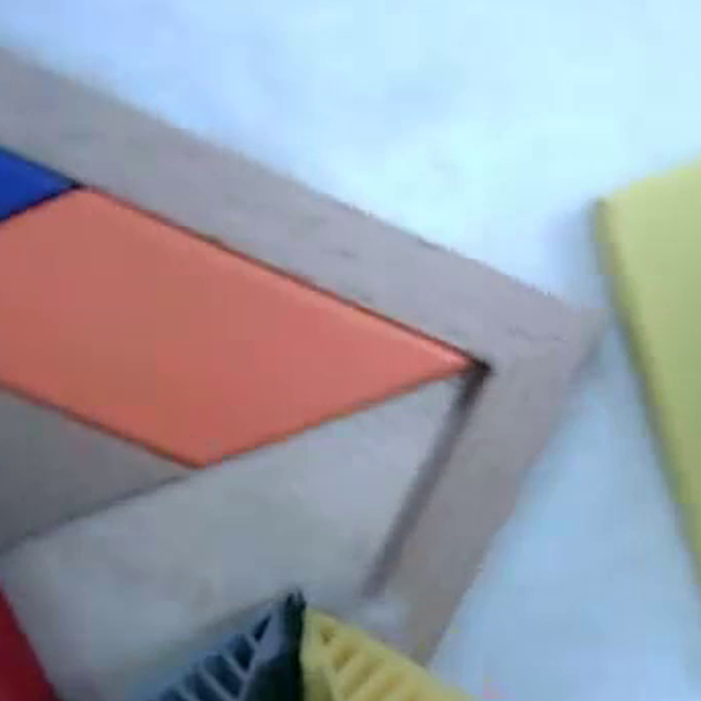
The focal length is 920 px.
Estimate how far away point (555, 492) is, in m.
0.13
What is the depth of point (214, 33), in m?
0.11
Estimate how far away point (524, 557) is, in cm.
13.1
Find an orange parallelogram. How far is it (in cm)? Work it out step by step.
Pixel: (139, 329)
Edges: (108, 430), (186, 233)
Apparent size = √((186 - 108)² + (430 - 233)²) = 212 px
Actual size ≈ 2.7 cm
Depth = focal length · actual size / apparent size = 920 · 2.7 / 212 = 11.7 cm
